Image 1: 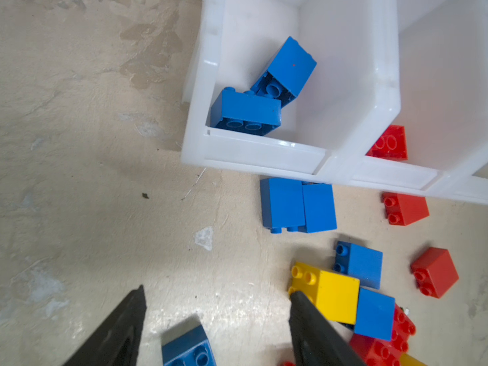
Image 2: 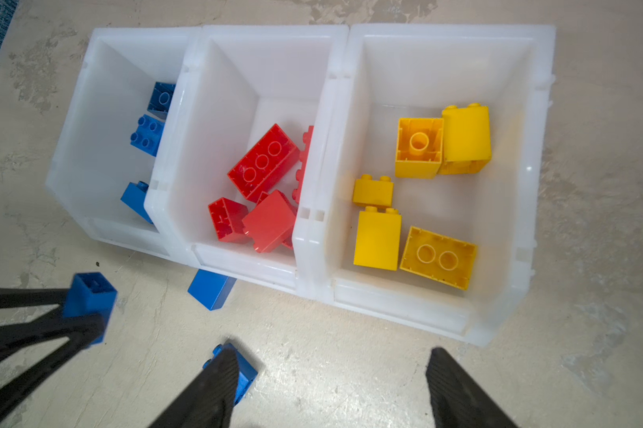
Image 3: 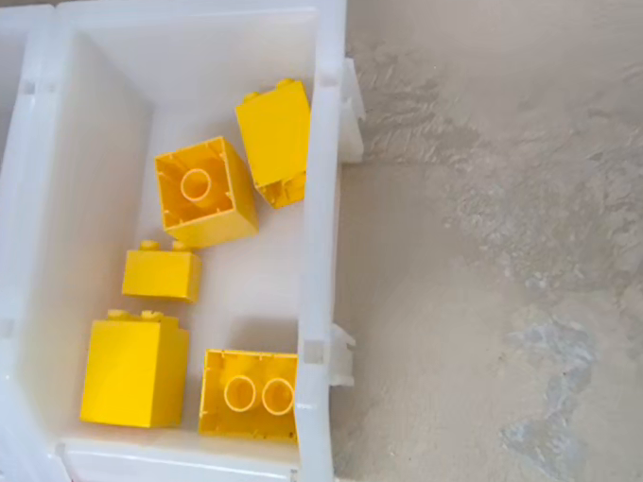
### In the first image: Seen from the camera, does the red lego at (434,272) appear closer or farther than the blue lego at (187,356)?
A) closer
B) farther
B) farther

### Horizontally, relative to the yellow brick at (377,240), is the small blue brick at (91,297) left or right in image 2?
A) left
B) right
A) left

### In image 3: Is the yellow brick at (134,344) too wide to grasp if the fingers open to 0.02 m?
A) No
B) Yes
B) Yes

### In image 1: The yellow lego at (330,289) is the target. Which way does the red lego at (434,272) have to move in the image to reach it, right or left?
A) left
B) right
A) left

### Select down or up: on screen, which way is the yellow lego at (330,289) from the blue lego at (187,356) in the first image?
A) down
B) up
B) up

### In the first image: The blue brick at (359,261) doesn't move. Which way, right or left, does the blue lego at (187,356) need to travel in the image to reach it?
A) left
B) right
B) right

